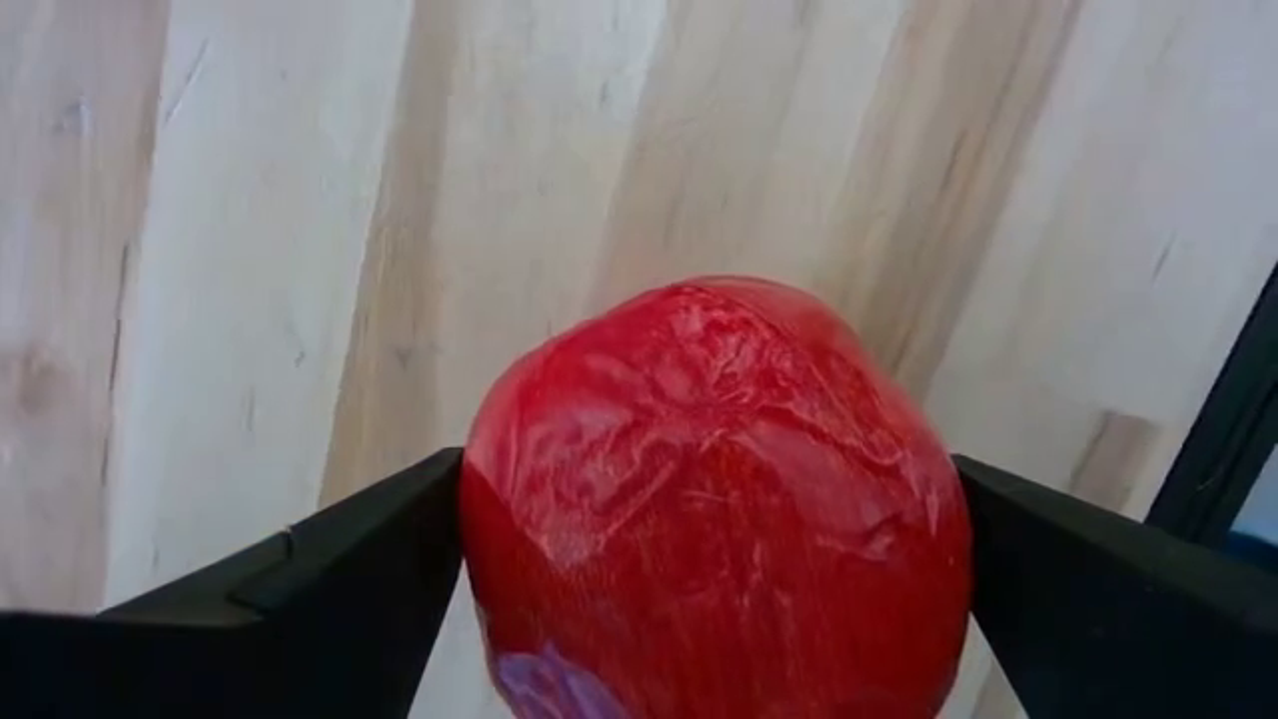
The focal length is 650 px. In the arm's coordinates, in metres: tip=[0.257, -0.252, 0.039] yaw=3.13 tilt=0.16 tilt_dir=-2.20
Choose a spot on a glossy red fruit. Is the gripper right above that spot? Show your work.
Glossy red fruit: at (719, 480)
Spot straight below the gripper: (704, 478)
Offset right in the picture ≈ -0.004 m
Offset up in the picture ≈ 0.013 m
Picture right, in the arm's axes = (cos(yaw), sin(yaw)) = (cos(3.13), sin(3.13)) = (-1.000, 0.012)
Picture up, in the arm's axes = (-sin(yaw), cos(yaw)) = (-0.012, -1.000)
Move = offset right × picture right + offset up × picture up = -0.004 × (-1.000, 0.012) + 0.013 × (-0.012, -1.000) = (0.004, -0.013) m
Target = tip + move = (0.257, -0.252) + (0.004, -0.013) = (0.261, -0.265) m
Length of the move = √(0.004² + (-0.013)²) = 0.014 m
Lined up (within 0.02 m)? 0.014 < 0.02, so yes
